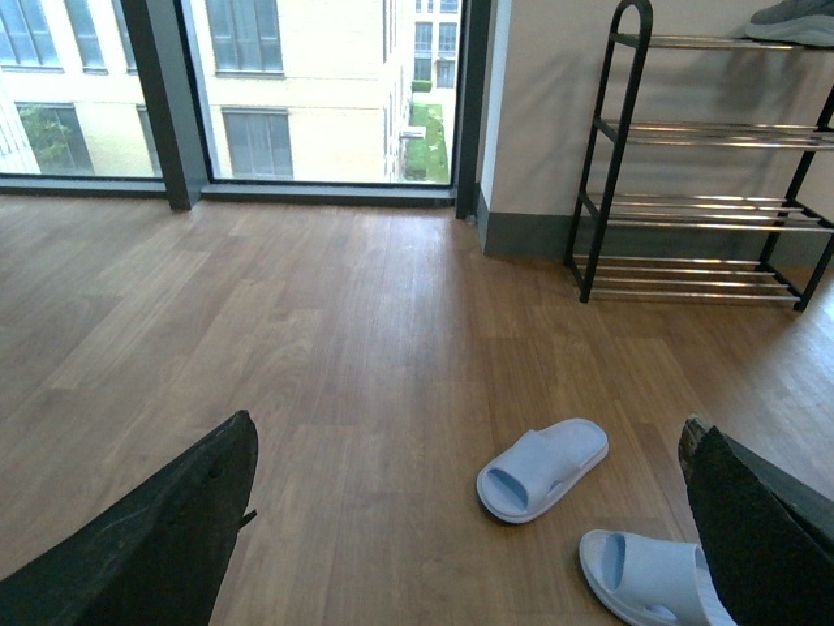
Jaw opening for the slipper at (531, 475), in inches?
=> 4 in
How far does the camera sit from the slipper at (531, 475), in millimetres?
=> 662 mm
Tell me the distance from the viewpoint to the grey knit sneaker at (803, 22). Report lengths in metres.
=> 0.91 m
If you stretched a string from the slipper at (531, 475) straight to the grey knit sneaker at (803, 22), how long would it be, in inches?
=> 37 in
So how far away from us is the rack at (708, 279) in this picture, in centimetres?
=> 122 cm
